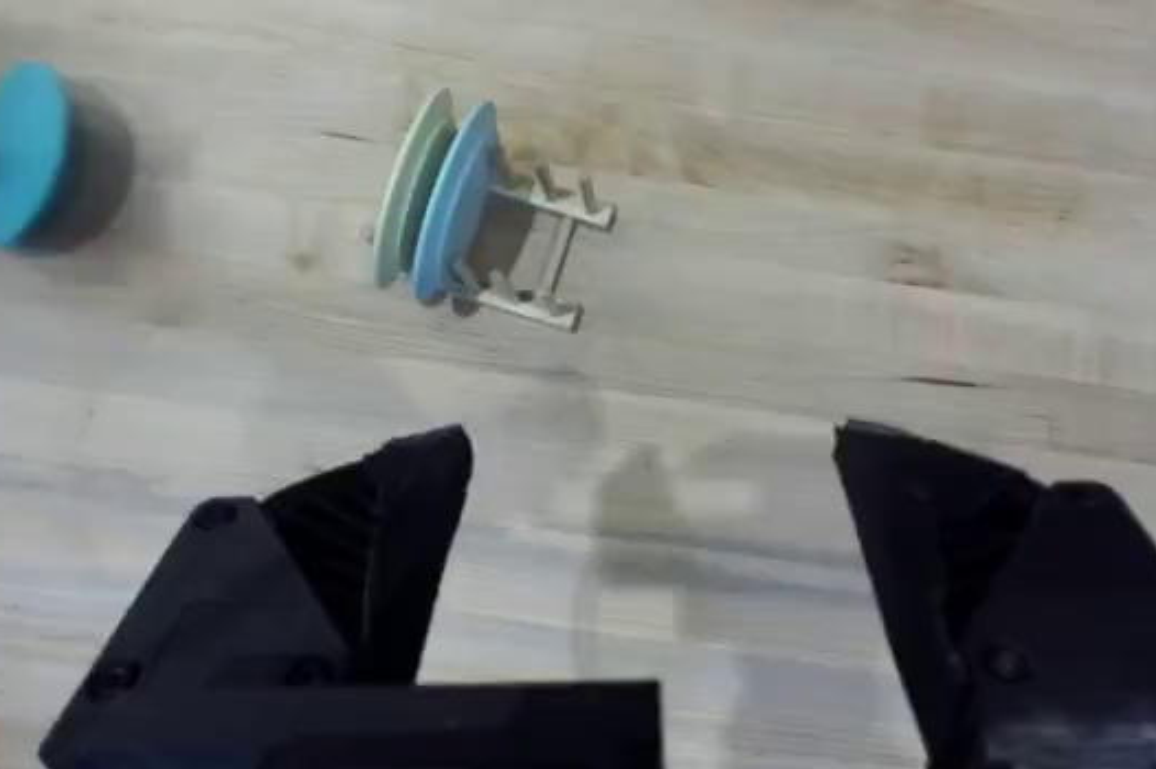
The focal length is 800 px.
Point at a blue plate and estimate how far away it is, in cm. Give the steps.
Pixel: (464, 179)
Edges: (425, 299), (490, 105)
Apparent span = √((490 − 425)² + (299 − 105)²) = 205 px
Real span ≈ 10.7 cm
Distance from the camera = focal length × real span ÷ apparent span = 800 × 10.7 ÷ 205 = 41.8 cm
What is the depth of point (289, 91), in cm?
51.5
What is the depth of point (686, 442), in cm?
49.3
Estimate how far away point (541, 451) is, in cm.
49.2
